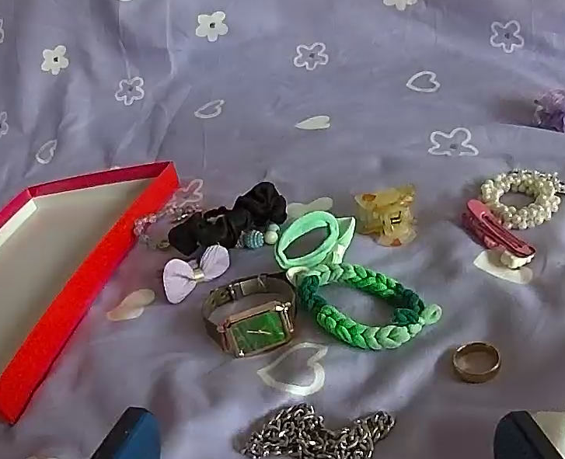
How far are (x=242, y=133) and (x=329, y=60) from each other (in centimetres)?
16.5

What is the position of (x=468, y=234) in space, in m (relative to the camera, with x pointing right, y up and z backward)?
(0.118, -0.001, -0.290)

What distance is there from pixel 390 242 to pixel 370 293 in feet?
0.16

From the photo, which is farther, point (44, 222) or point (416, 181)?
point (44, 222)

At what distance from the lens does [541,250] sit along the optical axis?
263mm

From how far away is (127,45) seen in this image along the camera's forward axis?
601mm

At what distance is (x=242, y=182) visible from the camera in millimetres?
421

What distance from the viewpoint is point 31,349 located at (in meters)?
0.26

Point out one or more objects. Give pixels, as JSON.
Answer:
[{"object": "silver chain", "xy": [318, 443]}]

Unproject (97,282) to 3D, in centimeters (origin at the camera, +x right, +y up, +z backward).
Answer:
(-13.6, -3.6, -33.1)

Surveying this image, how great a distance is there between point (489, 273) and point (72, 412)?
24.7 cm

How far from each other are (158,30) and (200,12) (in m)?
0.06

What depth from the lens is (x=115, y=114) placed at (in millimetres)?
600

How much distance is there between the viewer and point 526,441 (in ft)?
0.28

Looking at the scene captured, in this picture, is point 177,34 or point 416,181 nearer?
point 416,181

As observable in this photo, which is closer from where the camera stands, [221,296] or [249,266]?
[221,296]

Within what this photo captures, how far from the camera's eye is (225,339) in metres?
0.25

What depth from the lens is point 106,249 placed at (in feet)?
1.13
